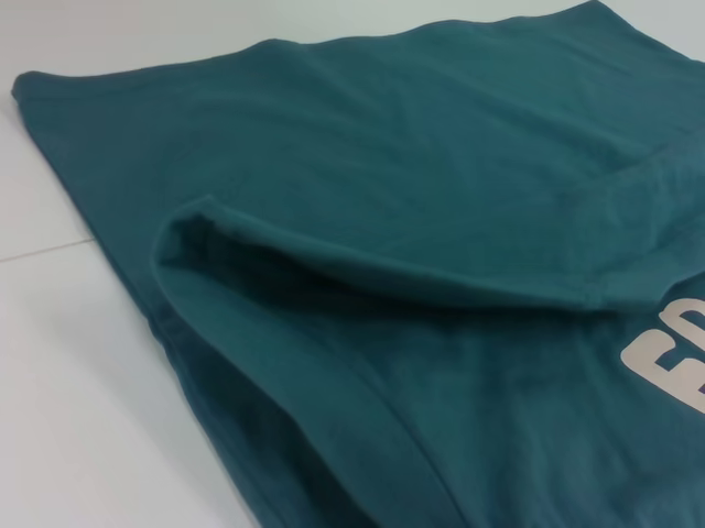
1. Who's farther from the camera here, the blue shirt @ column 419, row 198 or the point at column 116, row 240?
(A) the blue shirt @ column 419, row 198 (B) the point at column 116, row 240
A
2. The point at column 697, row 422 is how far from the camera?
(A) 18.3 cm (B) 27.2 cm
B
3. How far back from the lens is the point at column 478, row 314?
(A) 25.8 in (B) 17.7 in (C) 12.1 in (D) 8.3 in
C
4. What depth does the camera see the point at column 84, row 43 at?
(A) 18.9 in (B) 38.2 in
A
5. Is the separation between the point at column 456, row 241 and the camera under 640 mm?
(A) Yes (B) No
A
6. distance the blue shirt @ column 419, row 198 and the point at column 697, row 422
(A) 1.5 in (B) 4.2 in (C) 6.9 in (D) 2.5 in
C
